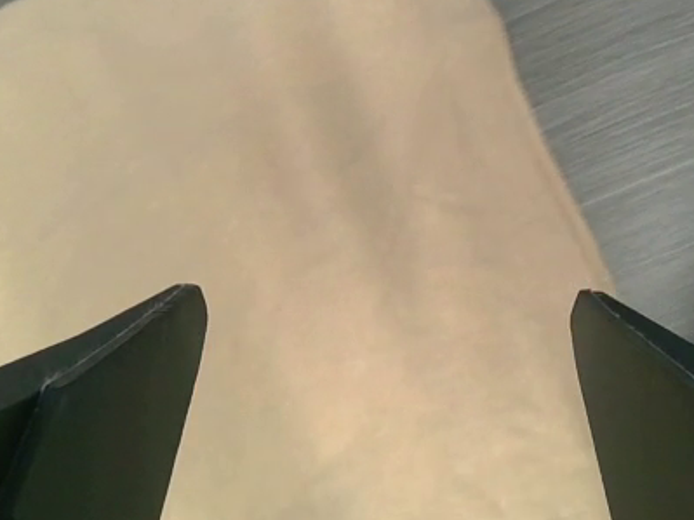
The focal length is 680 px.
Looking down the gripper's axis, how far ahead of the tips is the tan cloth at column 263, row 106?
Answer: Approximately 18.0 centimetres.
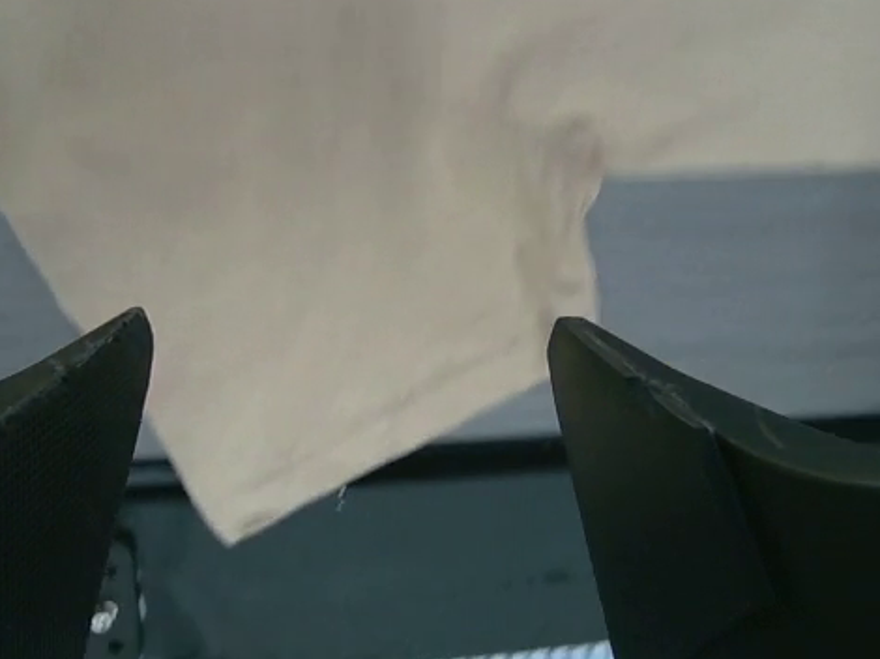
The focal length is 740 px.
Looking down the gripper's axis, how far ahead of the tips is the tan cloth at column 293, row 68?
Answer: Approximately 12.9 centimetres.
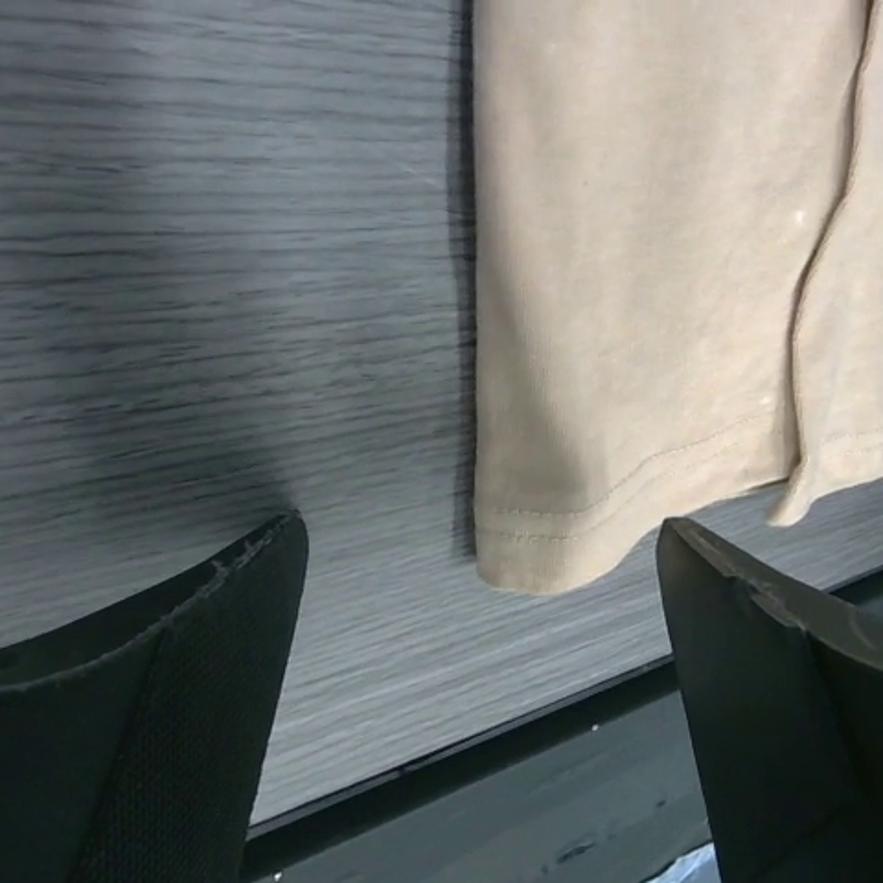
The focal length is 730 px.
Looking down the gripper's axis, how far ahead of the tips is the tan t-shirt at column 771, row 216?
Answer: Approximately 8.3 centimetres.
